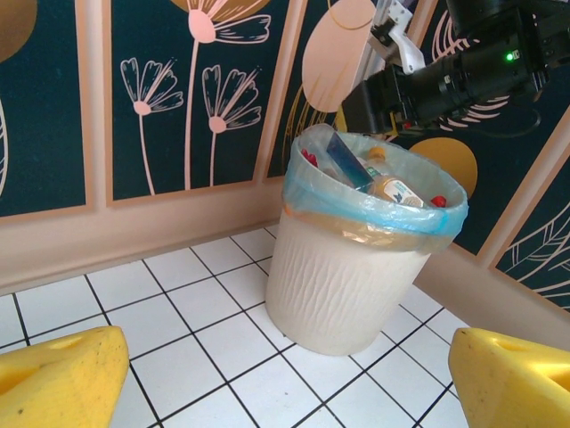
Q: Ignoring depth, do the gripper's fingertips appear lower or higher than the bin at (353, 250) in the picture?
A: Lower
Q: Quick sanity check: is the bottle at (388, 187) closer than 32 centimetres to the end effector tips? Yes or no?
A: No
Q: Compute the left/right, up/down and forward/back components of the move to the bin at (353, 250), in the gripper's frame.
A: 8.4 centimetres right, 16.2 centimetres down, 30.9 centimetres forward
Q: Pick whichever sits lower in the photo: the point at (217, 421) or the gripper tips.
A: The point at (217, 421)
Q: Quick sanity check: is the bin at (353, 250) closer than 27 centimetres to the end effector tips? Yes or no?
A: No
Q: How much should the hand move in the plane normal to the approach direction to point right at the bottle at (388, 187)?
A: 14.3 centimetres right, 11.0 centimetres down
